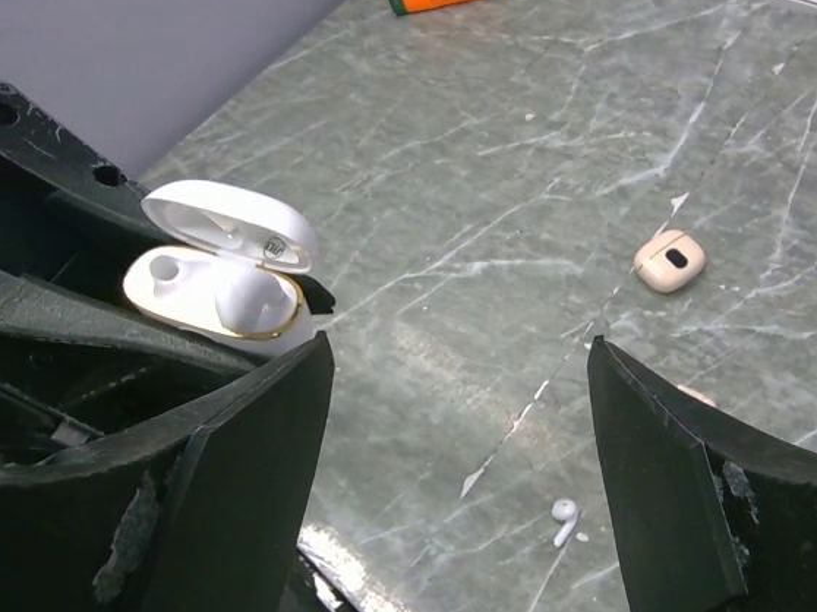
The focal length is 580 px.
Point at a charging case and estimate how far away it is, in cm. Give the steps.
Location: (237, 230)
Endpoints: (212, 338), (246, 191)
Size in the image = sqrt((246 - 212)^2 + (338 - 191)^2) = 151 px
Physical size ≈ 4.2 cm
Distance from the camera = focal length * physical size / size in the image = 580 * 4.2 / 151 = 16.1 cm
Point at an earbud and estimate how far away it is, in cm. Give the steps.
Location: (254, 306)
Endpoints: (222, 324), (279, 287)
Size in the image = sqrt((279 - 222)^2 + (324 - 287)^2) = 68 px
Physical size ≈ 1.8 cm
Distance from the camera = focal length * physical size / size in the image = 580 * 1.8 / 68 = 15.4 cm
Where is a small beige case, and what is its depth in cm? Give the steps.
Location: (669, 259)
Endpoints: (647, 284), (691, 239)
Size in the image = sqrt((691 - 647)^2 + (284 - 239)^2) = 63 px
Physical size ≈ 5.2 cm
Distance from the camera = focal length * physical size / size in the image = 580 * 5.2 / 63 = 47.9 cm
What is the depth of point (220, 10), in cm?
65.4
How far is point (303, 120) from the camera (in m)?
0.641
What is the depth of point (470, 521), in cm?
41.2
